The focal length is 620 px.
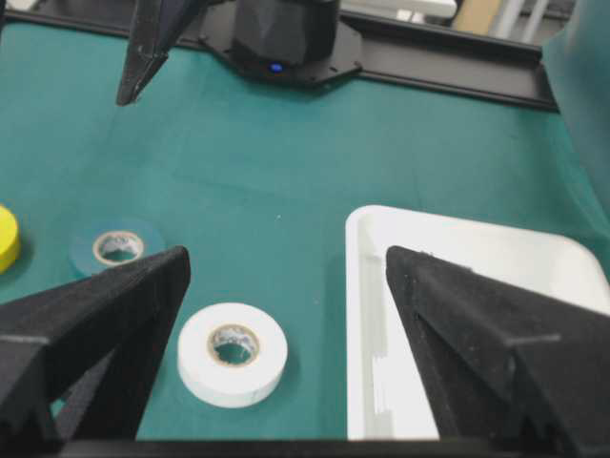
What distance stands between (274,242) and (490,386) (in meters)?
0.436

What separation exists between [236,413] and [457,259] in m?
0.246

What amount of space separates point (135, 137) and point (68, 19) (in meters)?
0.241

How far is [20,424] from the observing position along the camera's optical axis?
0.079 metres

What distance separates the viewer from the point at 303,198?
578mm

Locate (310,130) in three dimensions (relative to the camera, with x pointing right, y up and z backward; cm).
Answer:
(0.9, 11.5, -66.5)

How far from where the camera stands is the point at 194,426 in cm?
39.5

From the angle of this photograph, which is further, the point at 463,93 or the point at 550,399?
the point at 463,93

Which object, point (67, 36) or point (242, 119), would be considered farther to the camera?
point (67, 36)

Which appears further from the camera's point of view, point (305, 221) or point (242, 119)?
point (242, 119)

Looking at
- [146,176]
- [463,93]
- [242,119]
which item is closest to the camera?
[146,176]

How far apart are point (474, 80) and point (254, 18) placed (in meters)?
0.301

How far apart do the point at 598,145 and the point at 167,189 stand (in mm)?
471

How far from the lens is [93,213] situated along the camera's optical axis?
1.689 ft

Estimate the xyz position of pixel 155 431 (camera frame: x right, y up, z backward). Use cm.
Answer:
(-9.1, -12.2, -38.7)

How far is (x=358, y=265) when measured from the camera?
47.7cm

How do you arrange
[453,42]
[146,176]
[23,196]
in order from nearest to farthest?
[23,196] < [146,176] < [453,42]

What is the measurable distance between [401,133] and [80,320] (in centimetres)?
62.8

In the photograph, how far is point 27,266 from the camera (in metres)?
0.462

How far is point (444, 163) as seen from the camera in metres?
0.665

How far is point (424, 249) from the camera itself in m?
0.541

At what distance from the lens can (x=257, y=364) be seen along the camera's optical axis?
41.6 centimetres

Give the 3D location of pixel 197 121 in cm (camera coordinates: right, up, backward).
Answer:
(-10.7, 11.9, -63.7)
